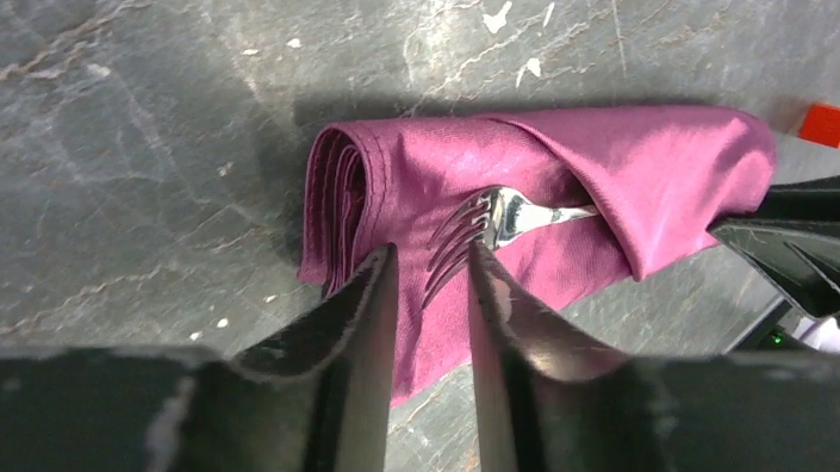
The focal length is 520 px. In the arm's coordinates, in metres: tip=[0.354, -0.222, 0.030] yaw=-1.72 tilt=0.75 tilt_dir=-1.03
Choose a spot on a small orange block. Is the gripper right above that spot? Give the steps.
Small orange block: pixel (828, 125)
Where the gripper would land: (417, 242)
Offset right in the image ≈ 0.341 m
Offset up in the image ≈ -0.030 m, ignoring height (the point only appears above the landing spot because of the viewpoint)
Image right, in the arm's axes = (cos(yaw), sin(yaw)) = (cos(-1.72), sin(-1.72)) = (-0.149, -0.989)
Image up, in the arm's axes = (-sin(yaw), cos(yaw)) = (0.989, -0.149)
Move = offset right × image right + offset up × image up = 0.341 × (-0.149, -0.989) + (-0.030) × (0.989, -0.149) = (-0.080, -0.333) m
Goal = tip + move = (0.354, -0.222) + (-0.080, -0.333) = (0.274, -0.555) m
Distance to move = √((-0.080)² + (-0.333)²) = 0.342 m
Lined up (within 0.02 m)? 0.342 ≥ 0.02, so no
